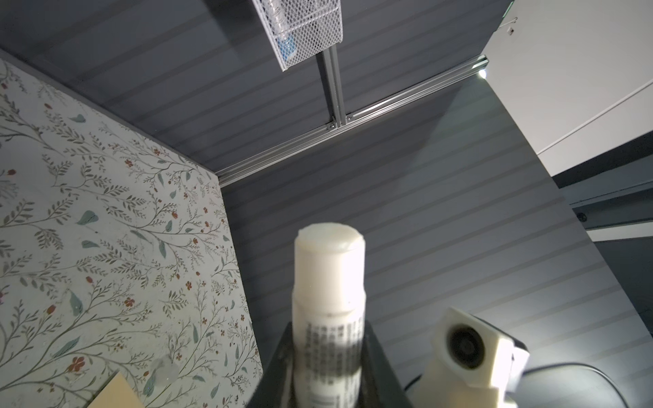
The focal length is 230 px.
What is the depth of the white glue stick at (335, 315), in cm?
7.3
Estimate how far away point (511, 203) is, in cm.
63.7
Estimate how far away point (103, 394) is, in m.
0.286
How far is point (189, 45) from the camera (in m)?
0.412
